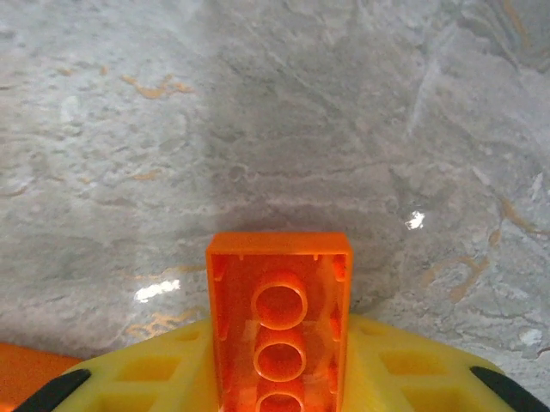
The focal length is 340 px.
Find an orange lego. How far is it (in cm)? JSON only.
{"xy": [279, 287], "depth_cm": 8.3}
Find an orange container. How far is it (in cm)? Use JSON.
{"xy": [27, 369], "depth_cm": 10.1}
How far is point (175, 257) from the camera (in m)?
0.092
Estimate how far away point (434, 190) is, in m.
0.082
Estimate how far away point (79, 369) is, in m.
0.064
